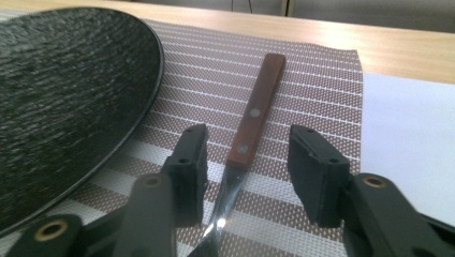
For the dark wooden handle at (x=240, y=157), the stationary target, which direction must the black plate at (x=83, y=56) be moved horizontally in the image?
Right
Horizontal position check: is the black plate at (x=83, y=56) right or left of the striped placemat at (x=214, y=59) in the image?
Left
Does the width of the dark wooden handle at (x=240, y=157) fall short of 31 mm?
Yes
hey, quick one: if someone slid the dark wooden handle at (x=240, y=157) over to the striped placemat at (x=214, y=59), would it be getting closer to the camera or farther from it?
Farther
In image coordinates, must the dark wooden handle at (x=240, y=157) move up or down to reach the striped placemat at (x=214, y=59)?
Up
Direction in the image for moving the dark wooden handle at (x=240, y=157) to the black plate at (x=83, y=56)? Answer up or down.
Up
